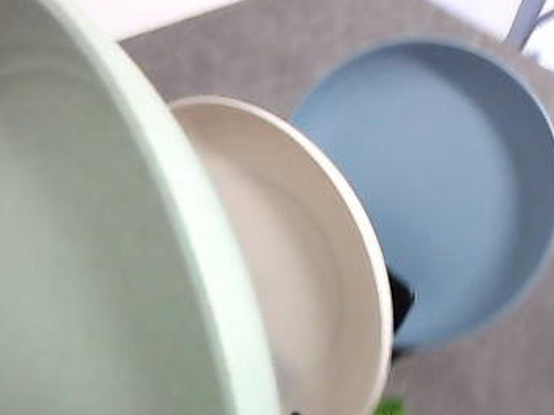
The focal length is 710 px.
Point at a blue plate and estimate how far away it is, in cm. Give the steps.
Position in the image: (443, 145)
Edge pixels: (386, 44), (506, 307)
Apparent size = √((506 - 386)² + (307 - 44)²) = 289 px
Physical size ≈ 18.7 cm
Depth = focal length · physical size / apparent size = 710 · 18.7 / 289 = 45.9 cm
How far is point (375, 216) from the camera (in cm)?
49.3
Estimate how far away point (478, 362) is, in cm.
51.2
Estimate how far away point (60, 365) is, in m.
0.188
